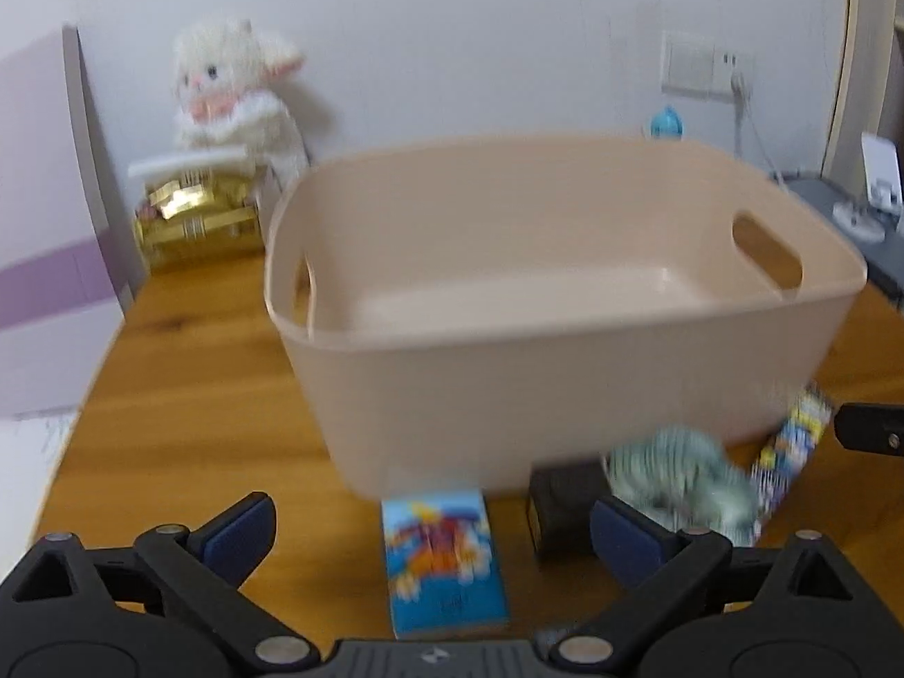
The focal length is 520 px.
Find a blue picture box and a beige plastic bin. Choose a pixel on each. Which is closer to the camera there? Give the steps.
Blue picture box: pixel (443, 565), depth ≈ 20.6 cm
Beige plastic bin: pixel (573, 368), depth ≈ 17.8 cm
Depths: 17.8 < 20.6
Answer: beige plastic bin
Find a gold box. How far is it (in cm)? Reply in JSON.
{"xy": [200, 223], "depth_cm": 43.3}
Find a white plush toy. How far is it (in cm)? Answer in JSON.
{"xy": [234, 98], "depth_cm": 46.2}
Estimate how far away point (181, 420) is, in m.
0.307
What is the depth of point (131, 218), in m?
0.617
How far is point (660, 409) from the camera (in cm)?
20.7
